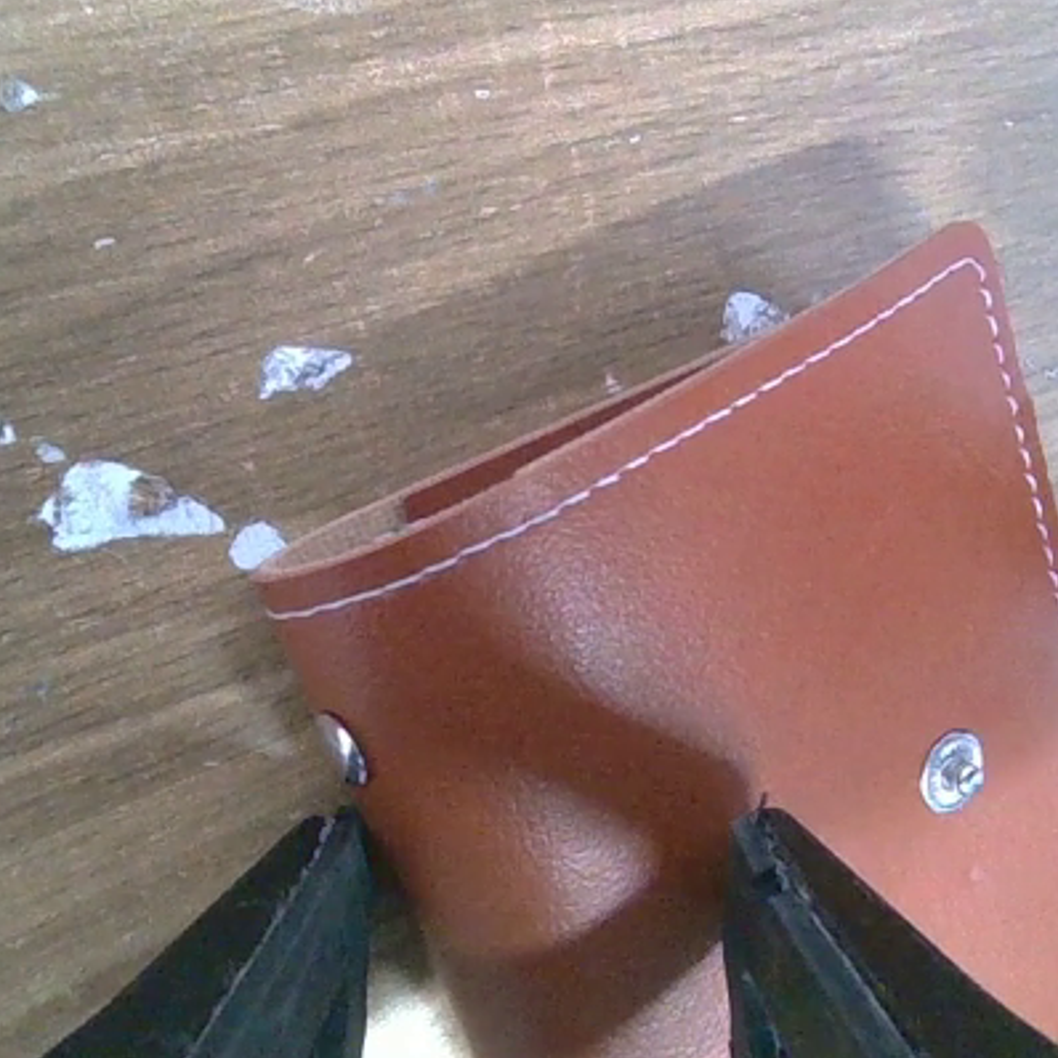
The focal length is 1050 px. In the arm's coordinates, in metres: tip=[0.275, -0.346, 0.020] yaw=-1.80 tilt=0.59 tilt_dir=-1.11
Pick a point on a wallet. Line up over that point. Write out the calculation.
Wallet: at (788, 575)
Spot straight below the gripper: (541, 879)
Error right in the image ≈ 0.021 m
Error up in the image ≈ 0.028 m
Image right, in the arm's axes = (cos(yaw), sin(yaw)) = (cos(-1.80), sin(-1.80)) = (-0.227, -0.974)
Image up, in the arm's axes = (-sin(yaw), cos(yaw)) = (0.974, -0.227)
Move = error right * image right + error up * image up = 0.021 * (-0.227, -0.974) + 0.028 * (0.974, -0.227) = (0.023, -0.027) m
New position = tip + move = (0.275, -0.346) + (0.023, -0.027) = (0.298, -0.373) m
Length of the move = sqrt(0.023^2 + (-0.027)^2) = 0.035 m
Lined up before the move (within 0.02 m)? 0.035 >= 0.02, so no
